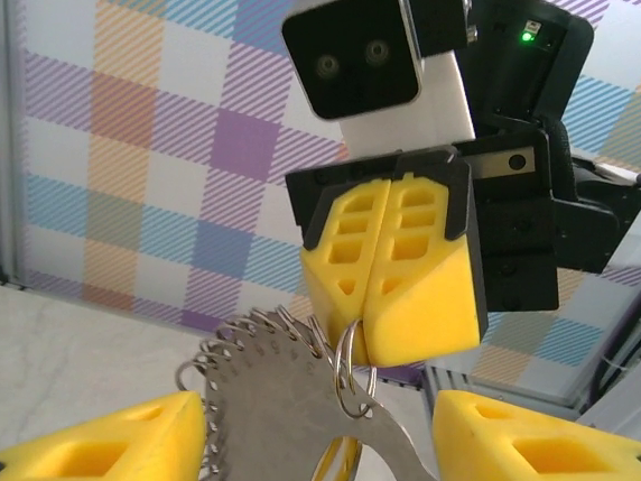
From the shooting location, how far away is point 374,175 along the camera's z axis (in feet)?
0.566

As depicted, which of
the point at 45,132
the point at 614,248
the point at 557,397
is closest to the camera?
the point at 614,248

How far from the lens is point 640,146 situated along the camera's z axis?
2.019 ft

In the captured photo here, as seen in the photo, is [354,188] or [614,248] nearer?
[354,188]

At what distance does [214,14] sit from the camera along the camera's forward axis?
21.96 inches

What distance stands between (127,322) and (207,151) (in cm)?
29.0

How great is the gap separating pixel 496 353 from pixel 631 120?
0.419m

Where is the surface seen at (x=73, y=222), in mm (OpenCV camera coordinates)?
(-394, -29, 693)

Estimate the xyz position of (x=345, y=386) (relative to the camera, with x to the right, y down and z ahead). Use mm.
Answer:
(6, 36, 108)

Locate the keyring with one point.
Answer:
(226,354)

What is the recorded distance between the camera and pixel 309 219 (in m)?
0.187

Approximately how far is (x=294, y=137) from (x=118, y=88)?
0.250 meters

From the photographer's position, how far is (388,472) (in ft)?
1.860

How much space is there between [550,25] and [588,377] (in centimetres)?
77.4

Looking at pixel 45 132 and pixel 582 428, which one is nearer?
pixel 582 428

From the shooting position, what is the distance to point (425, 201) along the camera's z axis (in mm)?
142

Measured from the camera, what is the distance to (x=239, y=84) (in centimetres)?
59.5

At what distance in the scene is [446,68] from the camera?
16.0 cm
